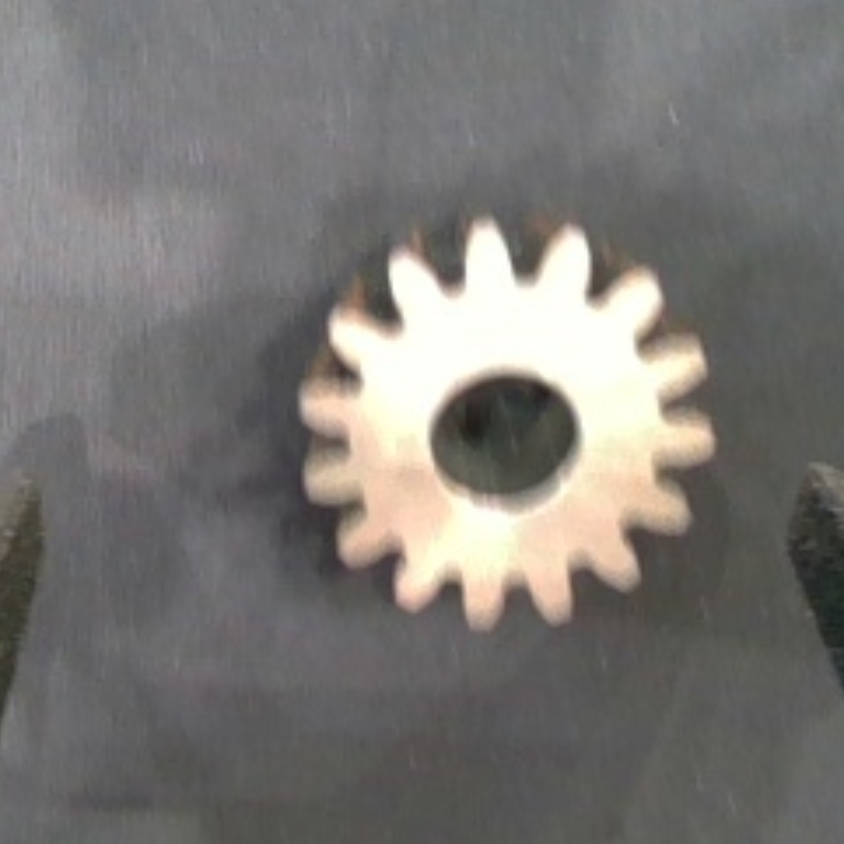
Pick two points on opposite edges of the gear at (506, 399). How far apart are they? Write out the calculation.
Physical size ~ 3.6 cm
Edges: (498, 228), (515, 578)
Size in pixels = sqrt((515 - 498)**2 + (578 - 228)**2) = 350 px
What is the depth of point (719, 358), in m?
0.136
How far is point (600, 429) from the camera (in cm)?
11.6
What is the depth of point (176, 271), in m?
0.136
